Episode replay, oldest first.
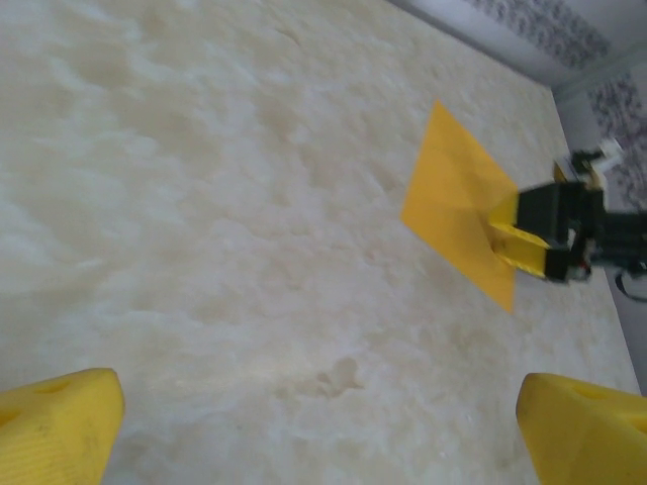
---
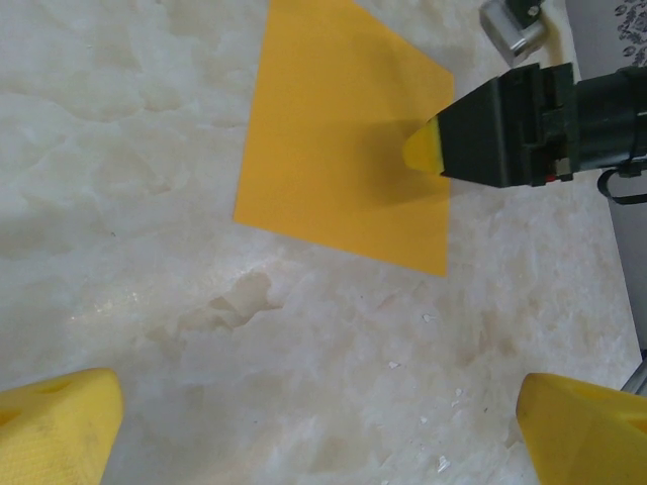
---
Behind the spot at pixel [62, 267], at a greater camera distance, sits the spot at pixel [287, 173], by 7.7 cm.
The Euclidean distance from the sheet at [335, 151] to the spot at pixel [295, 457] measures 20.3 cm.
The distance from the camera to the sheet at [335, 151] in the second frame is 28.5 cm.
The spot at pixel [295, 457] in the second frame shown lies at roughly 24.0 cm from the camera.
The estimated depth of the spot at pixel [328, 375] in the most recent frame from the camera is 26.0 cm.
